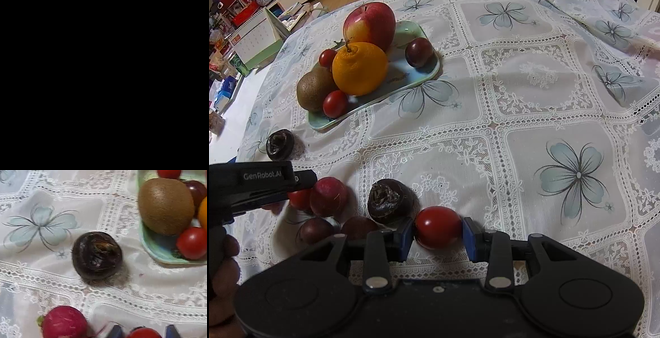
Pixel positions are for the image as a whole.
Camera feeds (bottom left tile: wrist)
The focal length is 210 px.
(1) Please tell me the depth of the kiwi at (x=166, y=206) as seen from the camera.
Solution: Around 18.7 cm.
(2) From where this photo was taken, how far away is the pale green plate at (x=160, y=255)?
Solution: Around 20.2 cm.
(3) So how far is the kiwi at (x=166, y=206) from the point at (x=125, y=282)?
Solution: Around 8.1 cm.
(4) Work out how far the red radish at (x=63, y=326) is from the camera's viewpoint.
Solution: Around 13.7 cm.
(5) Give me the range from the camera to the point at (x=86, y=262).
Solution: Around 16.9 cm.
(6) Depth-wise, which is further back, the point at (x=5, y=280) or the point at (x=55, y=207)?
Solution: The point at (x=55, y=207).
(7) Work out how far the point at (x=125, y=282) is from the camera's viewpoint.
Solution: Around 18.9 cm.
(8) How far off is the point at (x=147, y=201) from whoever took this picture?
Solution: Around 19.4 cm.
